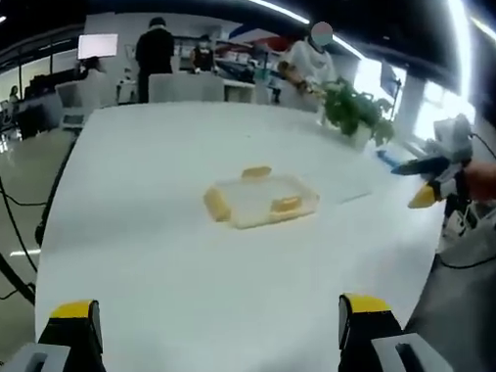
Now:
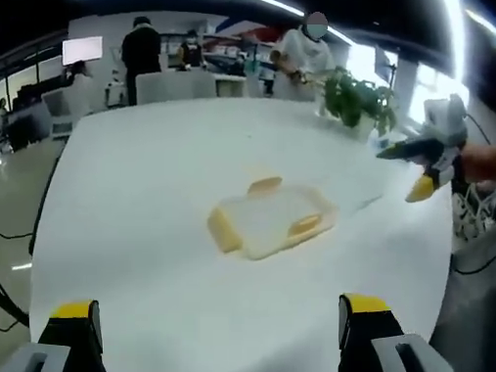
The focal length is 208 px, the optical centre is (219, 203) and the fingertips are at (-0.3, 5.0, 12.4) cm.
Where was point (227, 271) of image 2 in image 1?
[215, 237]
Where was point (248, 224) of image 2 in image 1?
[238, 201]
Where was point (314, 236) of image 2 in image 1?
[296, 217]
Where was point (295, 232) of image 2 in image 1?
[278, 210]
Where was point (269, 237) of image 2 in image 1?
[255, 212]
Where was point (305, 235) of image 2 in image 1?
[288, 214]
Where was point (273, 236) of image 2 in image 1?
[259, 212]
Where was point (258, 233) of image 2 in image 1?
[246, 208]
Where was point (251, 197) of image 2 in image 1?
[244, 181]
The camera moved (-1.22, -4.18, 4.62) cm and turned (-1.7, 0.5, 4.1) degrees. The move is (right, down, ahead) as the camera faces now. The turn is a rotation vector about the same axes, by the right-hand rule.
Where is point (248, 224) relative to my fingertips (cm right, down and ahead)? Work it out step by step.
In image 1: (238, 201)
Lens distortion: small
Without the rotation = (238, 201) rotated by (1.7, -0.5, -4.1) degrees = (236, 194)
Parallax in y = 194 - 224 = -30 px
Pixels from centre = 194 - 203 = -9 px
Depth = (focal length * move down - pixels from centre * move ahead) / parallax = (208 * (-4.18) - (-9) * 4.62) / (-30) = (-869.44 - (-41.58)) / (-30) = -827.86 / (-30) = 27.6 cm
Right of the camera = (x - centre x) * depth / focal length = (248 - 219) * 27.6 / 208 = 3.8 cm
Down from the camera = (y - centre y) * depth / focal length = (224 - 203) * 27.6 / 208 = 2.8 cm
From the fingertips = (right, down, depth) - fingertips = (3.8, 2.8, 27.6) - (-0.3, 5.0, 12.4) = (4.1, -2.2, 15.2) cm
Between the fingers? no
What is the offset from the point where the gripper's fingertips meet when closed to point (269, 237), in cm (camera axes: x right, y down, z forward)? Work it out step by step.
In image 1: (255, 212)
Lens distortion: small
Without the rotation = (255, 212) rotated by (1.7, -0.5, -4.1) degrees = (253, 203)
Parallax in y = 203 - 237 = -34 px
Pixels from centre = 203 - 203 = 0 px
Depth = (focal length * move down - pixels from centre * move ahead) / parallax = (208 * (-4.18) - 0 * 4.62) / (-34) = (-869.44 - 0) / (-34) = -869.44 / (-34) = 25.6 cm
Right of the camera = (x - centre x) * depth / focal length = (269 - 219) * 25.6 / 208 = 6.2 cm
Down from the camera = (y - centre y) * depth / focal length = (237 - 203) * 25.6 / 208 = 4.2 cm
From the fingertips = (right, down, depth) - fingertips = (6.2, 4.2, 25.6) - (-0.3, 5.0, 12.4) = (6.5, -0.8, 13.2) cm
Between the fingers? no
